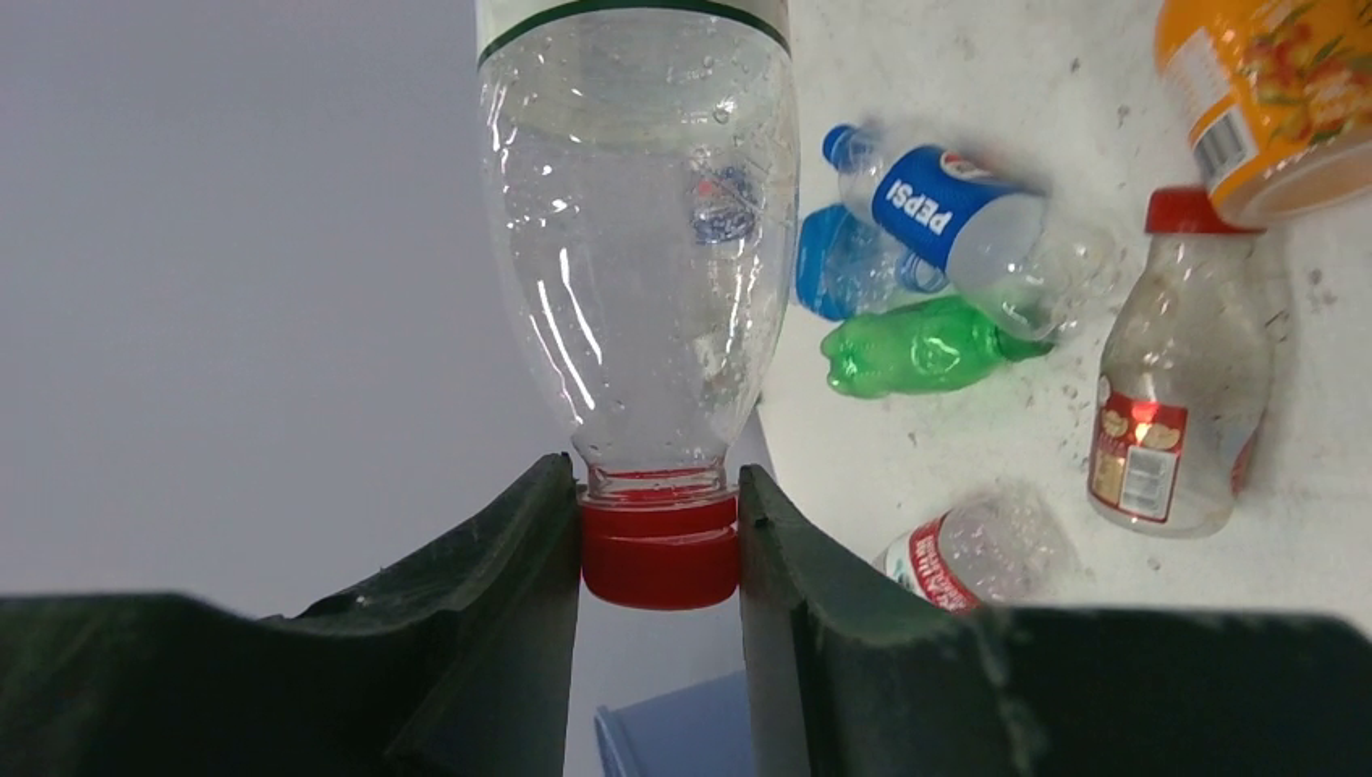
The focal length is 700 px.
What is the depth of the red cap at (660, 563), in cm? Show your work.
Real span: about 1.8 cm
Edge pixels: (658, 509), (663, 610)
Apparent span = sqrt((663 - 658)^2 + (610 - 509)^2) = 101 px
Distance = focal length * real span / apparent span = 700 * 1.8 / 101 = 12.5 cm
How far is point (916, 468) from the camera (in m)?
0.55
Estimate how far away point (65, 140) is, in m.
0.66
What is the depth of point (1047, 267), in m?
0.37
